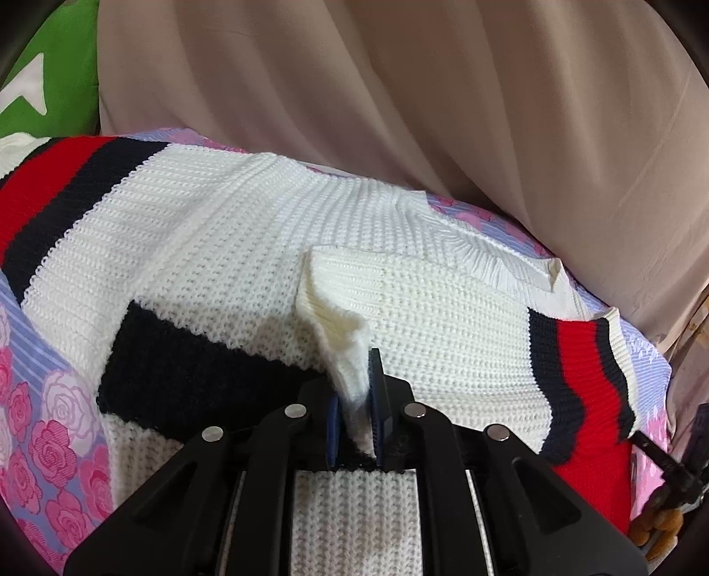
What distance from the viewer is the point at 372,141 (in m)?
0.213

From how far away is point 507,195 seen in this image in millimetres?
237

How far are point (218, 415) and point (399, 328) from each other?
0.293 ft

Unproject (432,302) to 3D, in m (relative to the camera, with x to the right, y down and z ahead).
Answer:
(0.041, 0.007, 0.140)

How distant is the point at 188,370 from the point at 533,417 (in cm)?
17.8

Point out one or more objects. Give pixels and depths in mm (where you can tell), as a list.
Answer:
- beige cloth (399, 89): 167 mm
- floral sheet (40, 399)
- small white knit sweater (231, 231)

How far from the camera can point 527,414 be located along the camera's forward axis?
119 mm

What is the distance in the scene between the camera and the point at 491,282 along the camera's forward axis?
6.53 inches

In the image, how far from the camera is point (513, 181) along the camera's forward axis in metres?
0.216

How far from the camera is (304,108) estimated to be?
194 mm

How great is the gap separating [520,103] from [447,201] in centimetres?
12.8

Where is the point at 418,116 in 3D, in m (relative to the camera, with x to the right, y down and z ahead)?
(0.053, -0.141, 0.184)

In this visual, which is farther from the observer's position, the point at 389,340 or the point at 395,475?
the point at 389,340

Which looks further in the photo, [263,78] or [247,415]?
[263,78]

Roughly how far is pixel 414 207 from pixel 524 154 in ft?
0.380

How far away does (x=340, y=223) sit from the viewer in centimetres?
15.6

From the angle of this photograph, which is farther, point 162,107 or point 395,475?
point 162,107

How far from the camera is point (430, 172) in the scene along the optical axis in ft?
0.759
